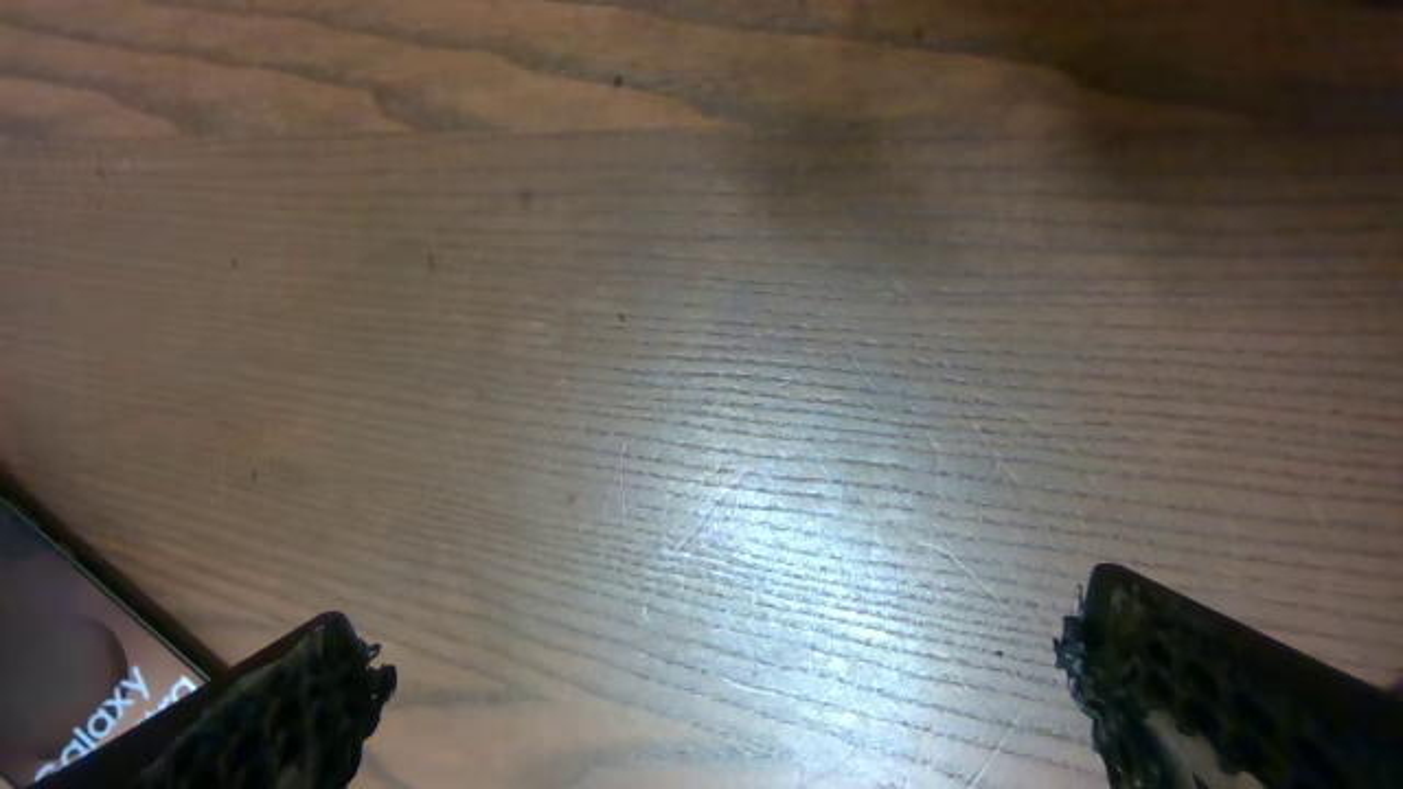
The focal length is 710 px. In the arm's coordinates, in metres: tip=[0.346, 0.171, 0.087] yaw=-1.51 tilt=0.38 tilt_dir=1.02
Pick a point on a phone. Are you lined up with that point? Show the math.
Phone: at (104, 660)
Spot straight below the gripper: (812, 454)
Gap right in the image ≈ -0.301 m
Gap up in the image ≈ -0.123 m
Image right, in the arm's axes = (cos(yaw), sin(yaw)) = (cos(-1.51), sin(-1.51)) = (0.061, -0.998)
Image up, in the arm's axes = (-sin(yaw), cos(yaw)) = (0.998, 0.061)
Move = gap right × image right + gap up × image up = -0.301 × (0.061, -0.998) + (-0.123) × (0.998, 0.061) = (-0.141, 0.293) m
Target = tip + move = (0.346, 0.171) + (-0.141, 0.293) = (0.205, 0.464) m
Length of the move = √((-0.141)² + 0.293²) = 0.325 m
Lined up (within 0.02 m)? 0.325 ≥ 0.02, so no
